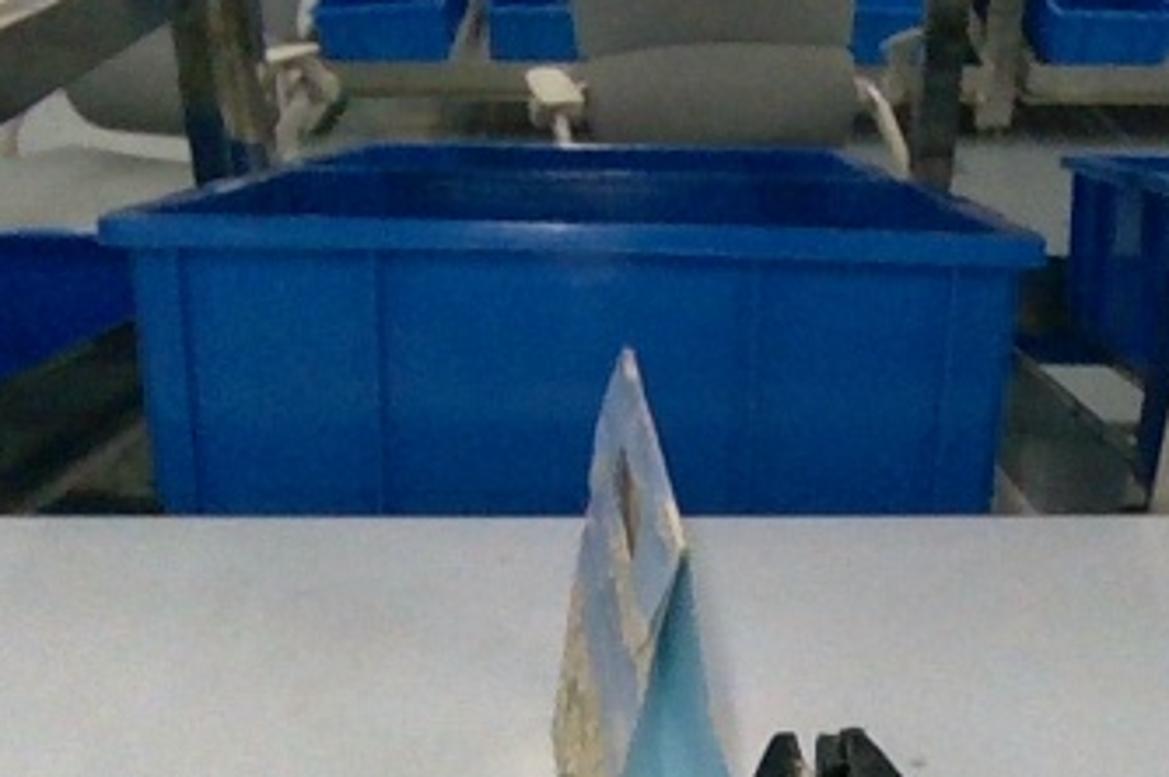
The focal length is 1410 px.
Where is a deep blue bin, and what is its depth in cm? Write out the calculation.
Location: (369, 341)
Edges: (141, 337), (1009, 337)
Span in pixels = 1009 − 141 = 868 px
Actual span ≈ 43.4 cm
Depth = focal length × actual span / span in pixels = 1410 × 43.4 / 868 = 70.5 cm
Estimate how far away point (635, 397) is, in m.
0.423
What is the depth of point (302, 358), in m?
0.703
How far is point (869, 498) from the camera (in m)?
0.738
